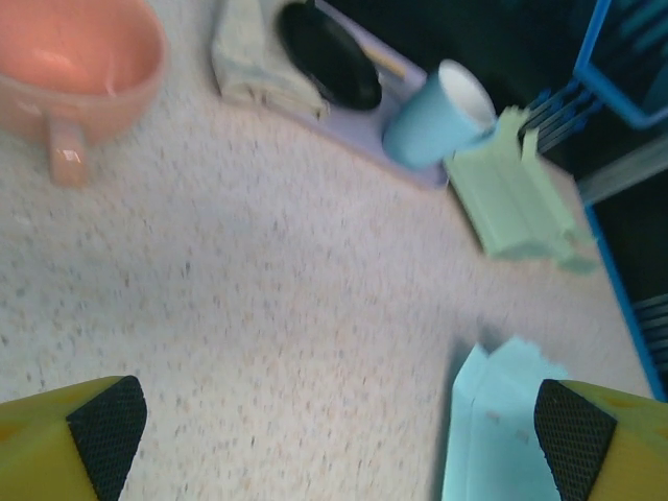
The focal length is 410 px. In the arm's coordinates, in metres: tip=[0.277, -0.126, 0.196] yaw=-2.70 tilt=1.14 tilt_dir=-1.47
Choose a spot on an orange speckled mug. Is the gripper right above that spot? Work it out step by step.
Orange speckled mug: at (85, 62)
Going straight down, the gripper lands at: (147, 454)
Gap right in the image ≈ -0.104 m
Gap up in the image ≈ 0.229 m
Image right, in the arm's axes = (cos(yaw), sin(yaw)) = (cos(-2.70), sin(-2.70)) = (-0.904, -0.427)
Image up, in the arm's axes = (-sin(yaw), cos(yaw)) = (0.427, -0.904)
Move = gap right × image right + gap up × image up = -0.104 × (-0.904, -0.427) + 0.229 × (0.427, -0.904) = (0.192, -0.163) m
Target = tip + move = (0.277, -0.126) + (0.192, -0.163) = (0.469, -0.289) m
Length of the move = √(0.192² + (-0.163)²) = 0.252 m
Lined up (within 0.02 m)? 0.252 ≥ 0.02, so no
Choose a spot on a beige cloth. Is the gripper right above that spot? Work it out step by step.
Beige cloth: at (254, 70)
Going straight down, the gripper lands at: (147, 454)
Gap right in the image ≈ 0.008 m
Gap up in the image ≈ 0.308 m
Image right, in the arm's axes = (cos(yaw), sin(yaw)) = (cos(-2.70), sin(-2.70)) = (-0.904, -0.427)
Image up, in the arm's axes = (-sin(yaw), cos(yaw)) = (0.427, -0.904)
Move = gap right × image right + gap up × image up = 0.008 × (-0.904, -0.427) + 0.308 × (0.427, -0.904) = (0.124, -0.282) m
Target = tip + move = (0.277, -0.126) + (0.124, -0.282) = (0.401, -0.408) m
Length of the move = √(0.124² + (-0.282)²) = 0.308 m
Lined up (within 0.02 m)? 0.308 ≥ 0.02, so no
